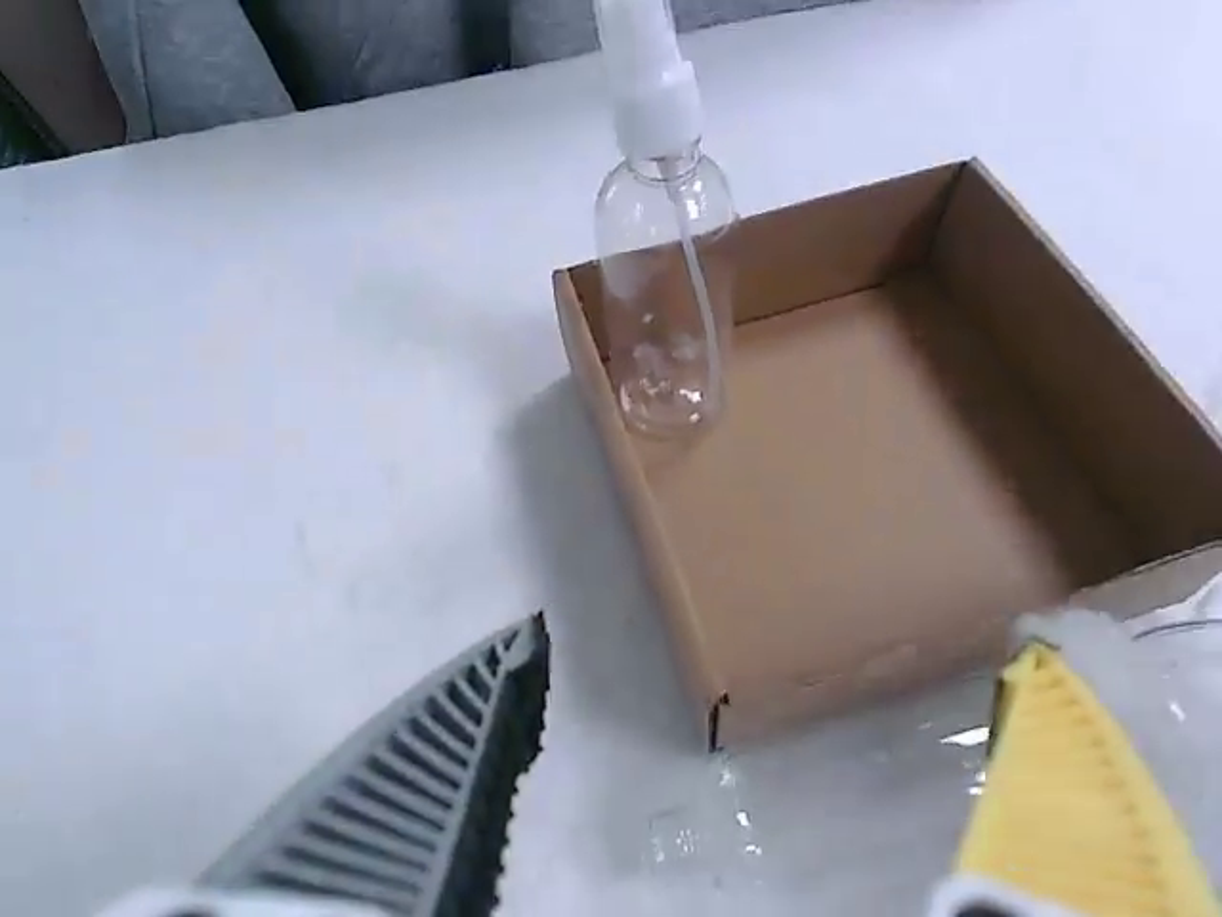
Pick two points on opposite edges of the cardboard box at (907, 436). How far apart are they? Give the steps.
Physical span ≈ 16.3 cm
Edge pixels: (820, 198), (989, 659)
Span in the image = √((989 - 820)² + (659 - 198)²) = 491 px
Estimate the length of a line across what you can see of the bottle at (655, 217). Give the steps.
Physical span ≈ 4.2 cm
Edge pixels: (596, 217), (736, 217)
Span in the image = 736 - 596 = 140 px
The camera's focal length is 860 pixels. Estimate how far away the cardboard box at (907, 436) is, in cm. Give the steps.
Depth = focal length × physical span / span in the image = 860 × 16.3 / 491 = 28.5 cm
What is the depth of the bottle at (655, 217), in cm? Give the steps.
Depth = focal length × physical span / span in the image = 860 × 4.2 / 140 = 25.8 cm
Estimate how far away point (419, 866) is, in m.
0.081
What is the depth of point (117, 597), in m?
0.288
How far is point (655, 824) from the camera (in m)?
0.243
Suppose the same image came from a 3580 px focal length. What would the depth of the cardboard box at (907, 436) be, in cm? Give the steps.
Depth = focal length × physical span / span in the image = 3580 × 16.3 / 491 = 118.8 cm
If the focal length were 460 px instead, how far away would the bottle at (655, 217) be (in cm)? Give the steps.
Depth = focal length × physical span / span in the image = 460 × 4.2 / 140 = 13.8 cm
